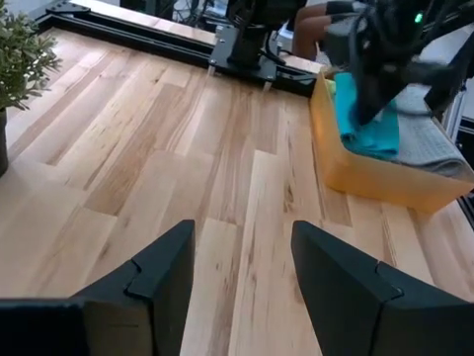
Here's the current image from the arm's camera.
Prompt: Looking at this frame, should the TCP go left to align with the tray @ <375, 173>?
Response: Nope

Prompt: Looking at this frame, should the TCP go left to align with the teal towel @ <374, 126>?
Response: Nope

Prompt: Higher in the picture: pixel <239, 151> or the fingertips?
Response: Pixel <239, 151>

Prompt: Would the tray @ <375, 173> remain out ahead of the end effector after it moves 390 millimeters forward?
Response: Nope

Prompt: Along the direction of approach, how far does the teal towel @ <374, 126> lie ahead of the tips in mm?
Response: 349

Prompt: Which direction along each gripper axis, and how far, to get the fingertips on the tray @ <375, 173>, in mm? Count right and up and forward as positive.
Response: 188, -74, 289

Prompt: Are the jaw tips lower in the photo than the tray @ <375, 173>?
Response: Yep

